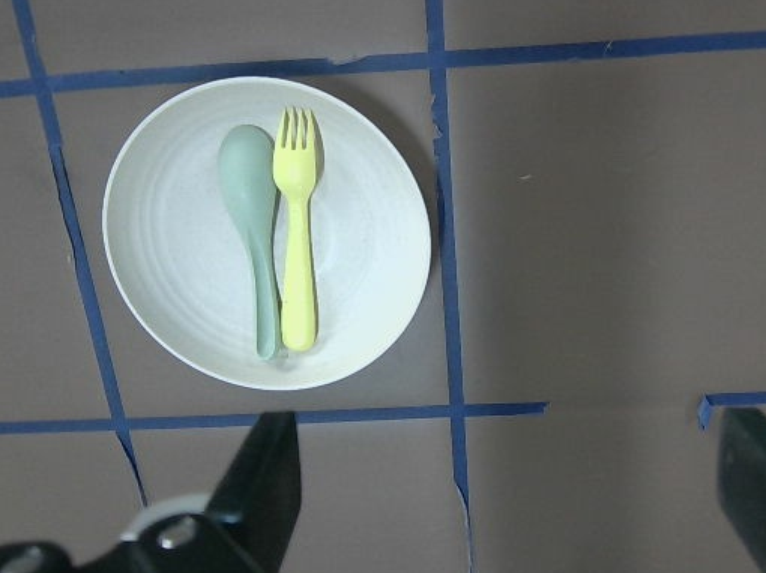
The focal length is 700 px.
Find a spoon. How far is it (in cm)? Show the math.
Position in the image: (250, 191)
Edge pixels: (243, 126), (261, 357)
Apparent size = √((261 - 243)² + (357 - 126)²) = 232 px
Actual size ≈ 14.7 cm
Distance from the camera = focal length × actual size / apparent size = 700 × 14.7 / 232 = 44.4 cm
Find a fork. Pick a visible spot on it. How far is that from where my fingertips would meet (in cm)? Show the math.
Where the fingertips would meet: at (507, 425), depth ≈ 15.9 cm
Fork: at (296, 144), depth ≈ 41.6 cm
Forward = object depth - fingertip depth = 41.6 - 15.9 = 25.7 cm
Right of the fingertips ≈ -10.6 cm
Down from the fingertips ≈ -10.4 cm
Distance = √(forward² + right² + down²) = √(25.7² + (-10.6)² + (-10.4)²) = 29.7 cm
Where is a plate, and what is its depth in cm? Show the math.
Position in the image: (171, 243)
Edge pixels: (148, 115), (384, 351)
Apparent size = √((384 - 148)² + (351 - 115)²) = 334 px
Actual size ≈ 19.8 cm
Distance from the camera = focal length × actual size / apparent size = 700 × 19.8 / 334 = 41.5 cm
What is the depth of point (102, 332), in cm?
47.7
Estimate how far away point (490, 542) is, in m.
0.524
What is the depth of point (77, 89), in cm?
42.5
